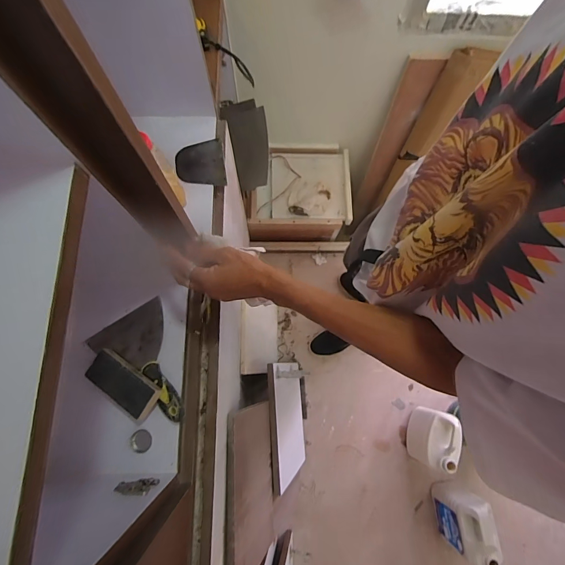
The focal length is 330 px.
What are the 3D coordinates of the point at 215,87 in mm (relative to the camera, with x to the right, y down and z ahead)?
(-140, -406, 695)

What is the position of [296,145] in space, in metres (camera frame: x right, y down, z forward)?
(0.056, -0.540, 1.316)

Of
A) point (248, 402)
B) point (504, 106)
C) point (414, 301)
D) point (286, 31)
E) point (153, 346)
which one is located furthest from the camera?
point (248, 402)

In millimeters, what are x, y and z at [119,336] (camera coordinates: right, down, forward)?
(-283, 93, 578)

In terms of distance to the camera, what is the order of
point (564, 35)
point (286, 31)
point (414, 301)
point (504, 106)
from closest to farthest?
point (564, 35) → point (504, 106) → point (414, 301) → point (286, 31)

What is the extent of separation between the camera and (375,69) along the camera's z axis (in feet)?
3.297

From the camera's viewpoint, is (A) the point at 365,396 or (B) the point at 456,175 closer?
(B) the point at 456,175

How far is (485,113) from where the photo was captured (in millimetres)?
268

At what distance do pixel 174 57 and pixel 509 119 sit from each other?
786 millimetres

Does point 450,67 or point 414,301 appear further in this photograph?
point 450,67

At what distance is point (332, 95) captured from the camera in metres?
1.076

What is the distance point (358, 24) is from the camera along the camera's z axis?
0.886m

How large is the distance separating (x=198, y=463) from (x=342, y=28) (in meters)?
1.092

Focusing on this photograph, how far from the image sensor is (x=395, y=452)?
49.99 inches

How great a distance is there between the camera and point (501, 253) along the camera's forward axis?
23.0 cm

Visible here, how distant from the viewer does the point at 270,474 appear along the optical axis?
2.943ft

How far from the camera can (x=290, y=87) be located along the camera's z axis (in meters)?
1.036

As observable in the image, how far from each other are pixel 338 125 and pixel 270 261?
56.8 cm

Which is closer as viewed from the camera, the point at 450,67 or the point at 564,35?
the point at 564,35

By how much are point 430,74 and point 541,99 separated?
3.296 feet

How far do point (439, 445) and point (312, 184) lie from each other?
104.2cm

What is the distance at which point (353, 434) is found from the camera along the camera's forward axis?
4.139 ft

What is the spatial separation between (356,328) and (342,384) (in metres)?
0.989
